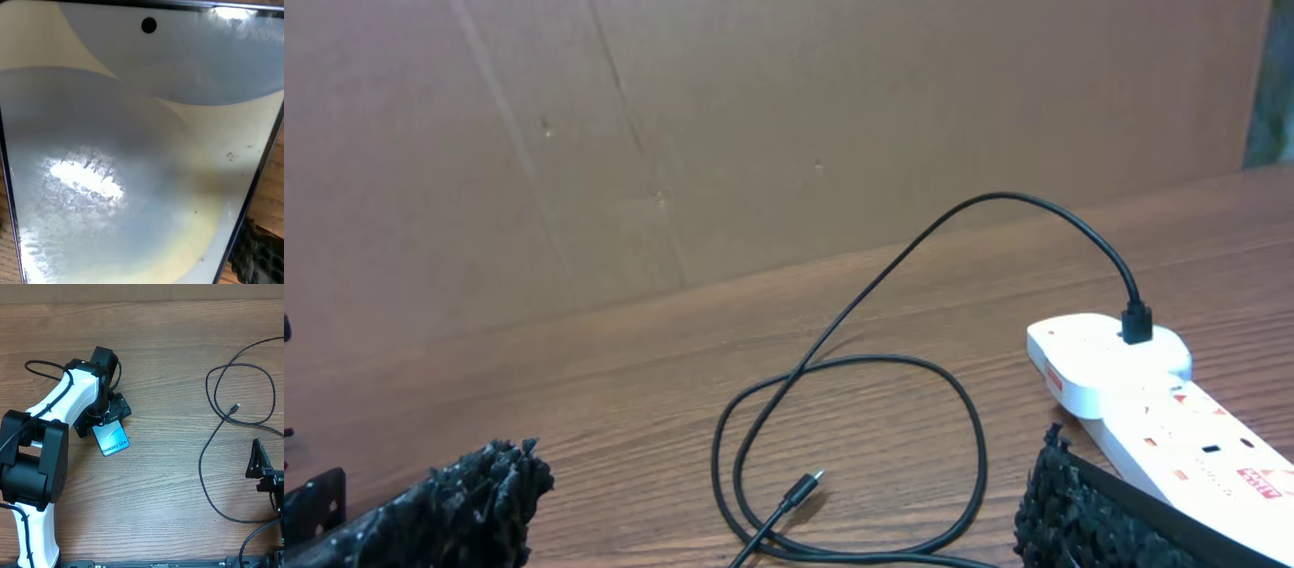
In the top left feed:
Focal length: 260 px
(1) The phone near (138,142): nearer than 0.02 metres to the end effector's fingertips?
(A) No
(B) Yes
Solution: A
